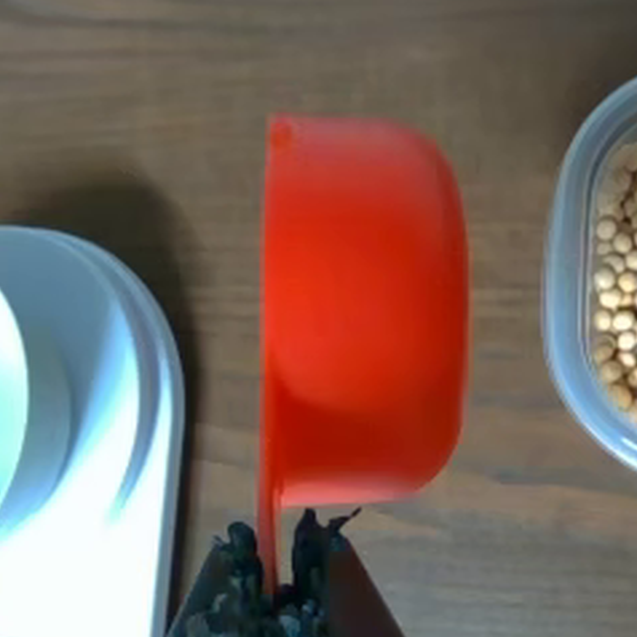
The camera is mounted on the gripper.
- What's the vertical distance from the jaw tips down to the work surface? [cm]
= 22.0
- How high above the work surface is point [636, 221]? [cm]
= 5.7
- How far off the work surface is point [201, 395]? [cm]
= 0.0
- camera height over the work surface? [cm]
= 31.4
